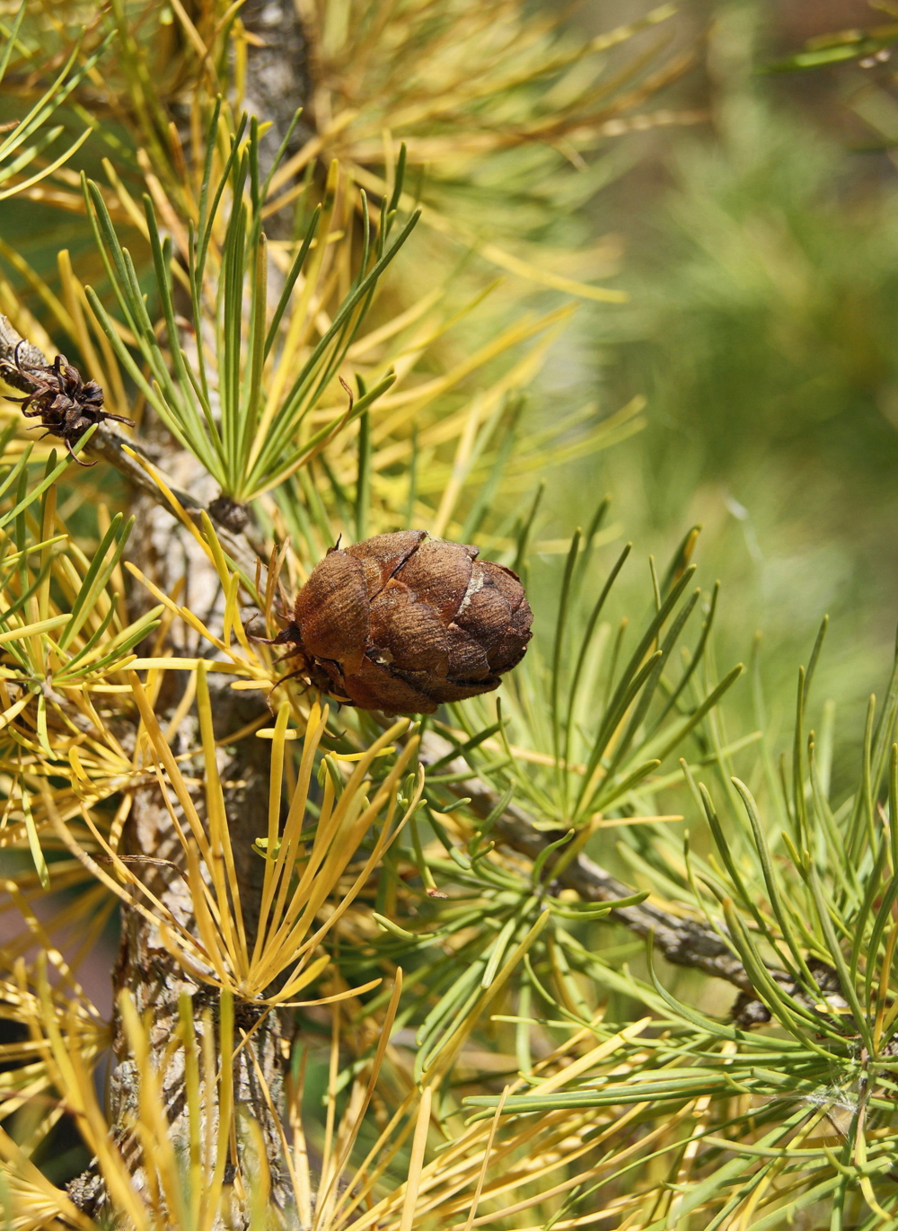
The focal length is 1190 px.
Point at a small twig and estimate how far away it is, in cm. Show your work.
Pixel: (594, 879)
Edge pixels: (419, 751), (752, 990)
Size in the image = √((752 − 419)² + (990 − 751)²) = 410 px
True size ≈ 5.0 cm
Distance = focal length × true size / size in the image = 1190 × 5.0 / 410 = 14.5 cm
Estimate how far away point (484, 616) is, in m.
0.12
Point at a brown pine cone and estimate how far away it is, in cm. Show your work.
Pixel: (409, 624)
Edge pixels: (276, 639), (532, 619)
Size in the image = √((532 − 276)² + (639 − 619)²) = 257 px
True size ≈ 2.5 cm
Distance = focal length × true size / size in the image = 1190 × 2.5 / 257 = 11.6 cm
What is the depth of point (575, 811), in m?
0.14
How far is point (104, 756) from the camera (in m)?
0.13
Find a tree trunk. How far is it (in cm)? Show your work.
Pixel: (242, 767)
Edge pixels: (224, 1224), (259, 0)
Size in the image = √((259 − 224)² + (1224 − 0)²) = 1225 px
True size ≈ 13.8 cm
Distance = focal length × true size / size in the image = 1190 × 13.8 / 1225 = 13.4 cm
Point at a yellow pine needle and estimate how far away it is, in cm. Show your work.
Pixel: (219, 831)
Edge pixels: (199, 668), (242, 978)
Size in the image = √((242 − 199)² + (978 − 668)²) = 313 px
True size ≈ 2.9 cm
Distance = focal length × true size / size in the image = 1190 × 2.9 / 313 = 11.0 cm
